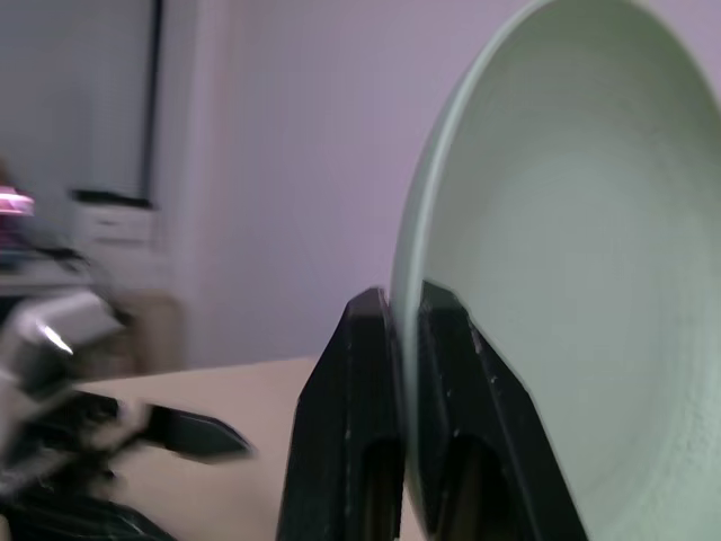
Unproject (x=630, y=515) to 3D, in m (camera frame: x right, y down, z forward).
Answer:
(0.090, 0.080, 0.143)

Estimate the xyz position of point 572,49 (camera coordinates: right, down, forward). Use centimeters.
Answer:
(6.1, -6.2, 12.3)

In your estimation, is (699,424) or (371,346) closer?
(371,346)

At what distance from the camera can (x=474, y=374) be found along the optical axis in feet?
0.213

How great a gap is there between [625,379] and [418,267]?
11.8cm

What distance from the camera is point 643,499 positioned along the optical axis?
0.481 feet

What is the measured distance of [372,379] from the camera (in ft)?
0.210

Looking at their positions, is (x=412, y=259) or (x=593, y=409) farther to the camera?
(x=593, y=409)

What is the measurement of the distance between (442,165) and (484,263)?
0.047m

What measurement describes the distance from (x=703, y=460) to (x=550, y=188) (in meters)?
0.115

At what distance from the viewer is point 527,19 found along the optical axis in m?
0.103

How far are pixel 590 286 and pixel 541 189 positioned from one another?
3.8 centimetres

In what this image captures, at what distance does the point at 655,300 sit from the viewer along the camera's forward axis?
16.1cm

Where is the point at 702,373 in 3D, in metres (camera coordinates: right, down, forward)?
(0.130, 0.039, 0.164)

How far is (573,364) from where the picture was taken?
0.140m

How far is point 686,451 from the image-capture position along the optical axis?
0.155 m

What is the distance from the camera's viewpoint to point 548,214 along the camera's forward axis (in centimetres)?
13.0

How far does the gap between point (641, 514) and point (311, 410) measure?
14.3 cm

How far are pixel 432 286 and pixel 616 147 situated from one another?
0.356 feet

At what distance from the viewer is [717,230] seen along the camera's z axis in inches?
6.52

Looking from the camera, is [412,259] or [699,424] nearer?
[412,259]
